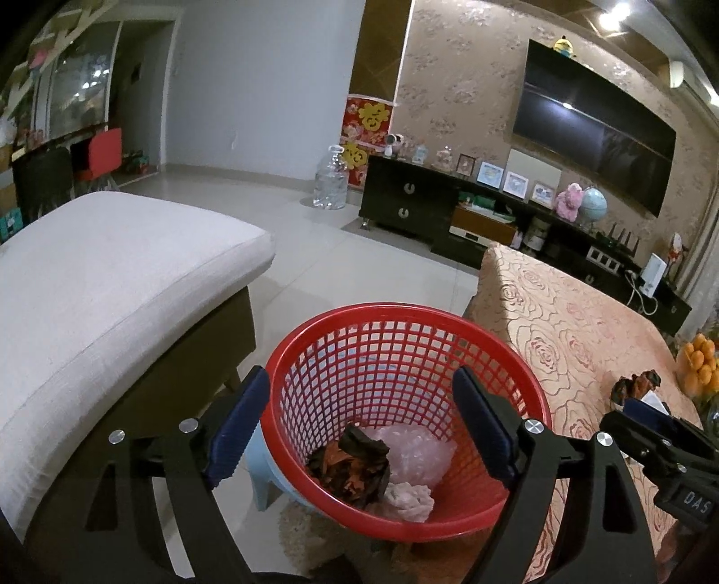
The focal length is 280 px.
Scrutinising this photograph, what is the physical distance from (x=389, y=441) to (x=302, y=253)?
3.682ft

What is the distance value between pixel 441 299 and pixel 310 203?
3.942 ft

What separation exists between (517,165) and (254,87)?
211.8cm

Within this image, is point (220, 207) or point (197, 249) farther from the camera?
point (220, 207)

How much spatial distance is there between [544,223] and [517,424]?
1.65 meters

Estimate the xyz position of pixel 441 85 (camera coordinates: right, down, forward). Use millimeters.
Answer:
(516, -1354, 1326)

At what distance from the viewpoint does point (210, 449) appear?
61mm

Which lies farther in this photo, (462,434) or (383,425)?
(383,425)

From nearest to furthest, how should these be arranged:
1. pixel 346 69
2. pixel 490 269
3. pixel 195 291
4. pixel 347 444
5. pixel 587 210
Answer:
pixel 347 444 → pixel 195 291 → pixel 490 269 → pixel 587 210 → pixel 346 69

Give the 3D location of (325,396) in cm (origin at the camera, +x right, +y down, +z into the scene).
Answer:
(-3.2, 9.2, 25.2)

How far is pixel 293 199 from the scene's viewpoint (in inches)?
74.09

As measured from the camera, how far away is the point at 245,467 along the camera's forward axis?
0.48 meters

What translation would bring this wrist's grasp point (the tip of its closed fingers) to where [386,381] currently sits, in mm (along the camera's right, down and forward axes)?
(28, 52, 153)

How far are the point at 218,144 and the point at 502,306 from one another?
9.109 feet

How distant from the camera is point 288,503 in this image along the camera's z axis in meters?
0.43

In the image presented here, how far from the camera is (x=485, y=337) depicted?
0.24m

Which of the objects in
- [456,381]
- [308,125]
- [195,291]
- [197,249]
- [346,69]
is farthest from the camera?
[308,125]

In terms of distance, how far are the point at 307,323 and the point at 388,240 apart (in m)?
1.37

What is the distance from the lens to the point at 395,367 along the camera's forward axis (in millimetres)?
282

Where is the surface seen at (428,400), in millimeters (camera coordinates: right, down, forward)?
(72, 108, 276)

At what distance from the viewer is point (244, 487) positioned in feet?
1.46

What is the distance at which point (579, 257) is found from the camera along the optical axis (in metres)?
1.10

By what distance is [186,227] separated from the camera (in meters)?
0.39

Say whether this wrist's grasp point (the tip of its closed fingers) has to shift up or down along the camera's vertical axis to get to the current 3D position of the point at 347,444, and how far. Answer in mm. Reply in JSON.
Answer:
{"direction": "down", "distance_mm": 96}

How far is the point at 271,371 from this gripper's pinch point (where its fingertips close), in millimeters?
77

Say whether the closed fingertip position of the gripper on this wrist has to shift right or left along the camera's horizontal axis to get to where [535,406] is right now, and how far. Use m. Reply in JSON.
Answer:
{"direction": "right", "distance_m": 0.136}
